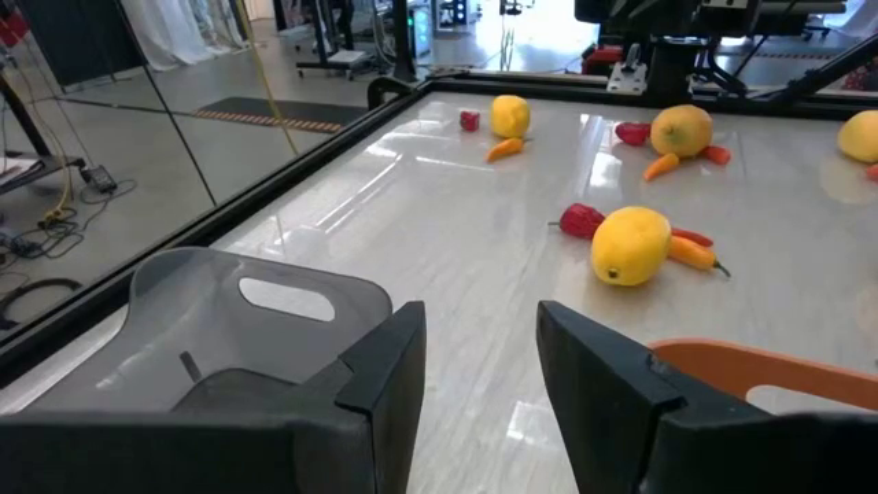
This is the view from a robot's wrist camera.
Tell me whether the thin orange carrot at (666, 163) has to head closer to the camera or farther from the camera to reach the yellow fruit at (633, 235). closer
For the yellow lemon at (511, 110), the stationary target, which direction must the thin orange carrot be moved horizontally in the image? left
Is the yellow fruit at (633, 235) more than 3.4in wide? No.
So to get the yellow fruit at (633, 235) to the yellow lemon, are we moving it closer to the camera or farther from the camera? farther
